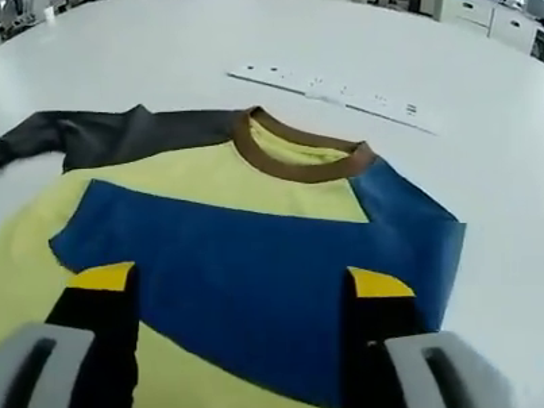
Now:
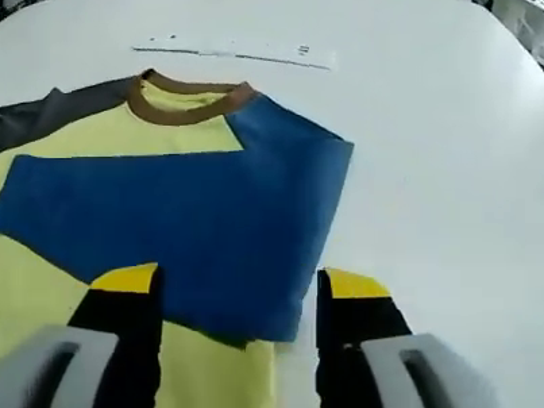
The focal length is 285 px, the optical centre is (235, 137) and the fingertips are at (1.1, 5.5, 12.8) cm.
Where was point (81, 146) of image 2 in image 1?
[179, 185]
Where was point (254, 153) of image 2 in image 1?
[380, 227]
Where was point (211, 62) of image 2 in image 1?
[315, 107]
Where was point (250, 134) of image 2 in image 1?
[374, 204]
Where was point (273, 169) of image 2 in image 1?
[399, 250]
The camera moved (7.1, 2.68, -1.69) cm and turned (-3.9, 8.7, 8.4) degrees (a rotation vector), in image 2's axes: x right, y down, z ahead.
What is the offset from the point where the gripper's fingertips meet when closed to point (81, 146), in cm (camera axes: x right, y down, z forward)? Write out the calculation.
In image 1: (179, 185)
Lens distortion: too large to triangulate
Depth by eye ≈ 24.6 cm
Right of the camera ≈ -14.8 cm
Down from the camera ≈ 0.9 cm
Offset = (right, down, depth) - fingertips = (-14.8, 0.9, 24.6) - (1.1, 5.5, 12.8) = (-15.9, -4.6, 11.8) cm
If I closed now, would that point be between the fingertips? no
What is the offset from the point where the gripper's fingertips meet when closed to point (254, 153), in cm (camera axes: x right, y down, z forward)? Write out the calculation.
In image 1: (380, 227)
Lens distortion: too large to triangulate
Depth by eye ≈ 21.9 cm
Right of the camera = (x - centre x) * depth / focal length = (254 - 235) * 21.9 / 285 = 1.5 cm
Down from the camera = (y - centre y) * depth / focal length = (153 - 137) * 21.9 / 285 = 1.2 cm
Offset = (right, down, depth) - fingertips = (1.5, 1.2, 21.9) - (1.1, 5.5, 12.8) = (0.4, -4.3, 9.1) cm
If I closed now, would that point be between the fingertips? no
